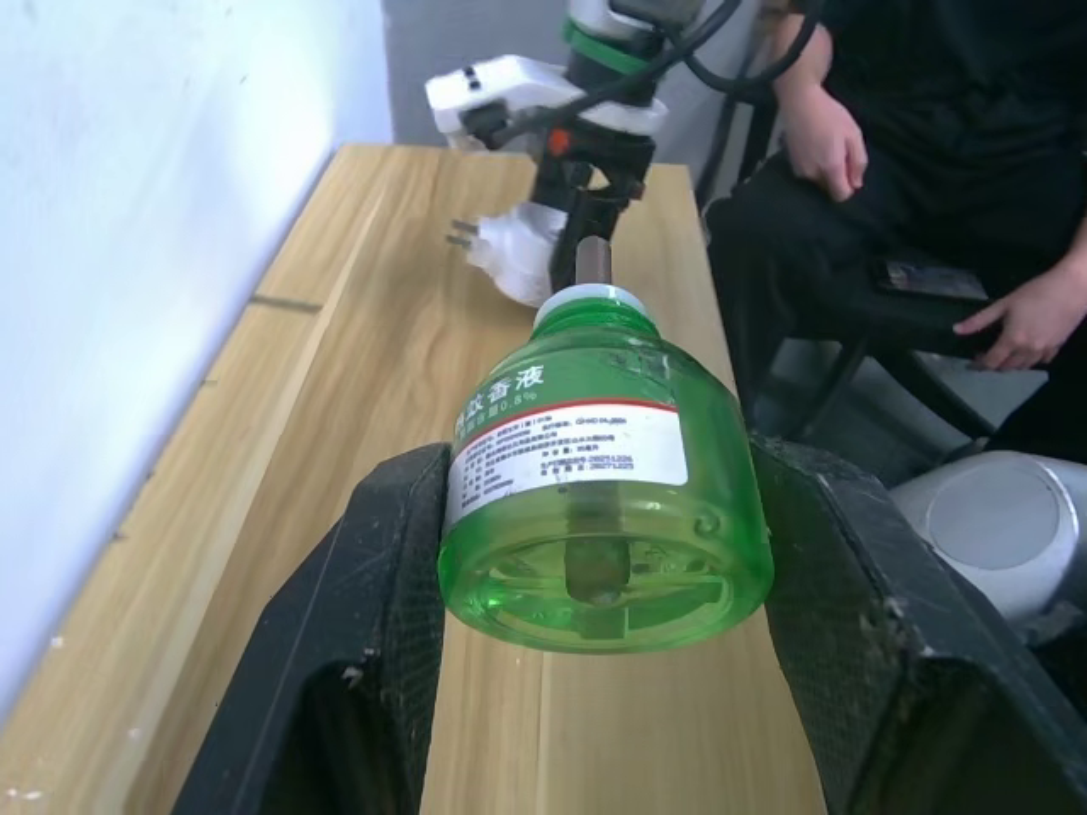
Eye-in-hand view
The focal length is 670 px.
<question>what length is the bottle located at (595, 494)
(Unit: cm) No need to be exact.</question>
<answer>6 cm.</answer>
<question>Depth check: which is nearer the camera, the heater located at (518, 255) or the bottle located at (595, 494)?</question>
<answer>The bottle.</answer>
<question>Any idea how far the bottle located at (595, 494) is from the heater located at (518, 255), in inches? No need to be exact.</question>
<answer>12 in.</answer>
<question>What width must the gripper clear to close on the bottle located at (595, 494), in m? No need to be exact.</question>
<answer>0.04 m.</answer>
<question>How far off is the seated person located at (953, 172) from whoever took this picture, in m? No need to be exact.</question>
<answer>0.87 m.</answer>
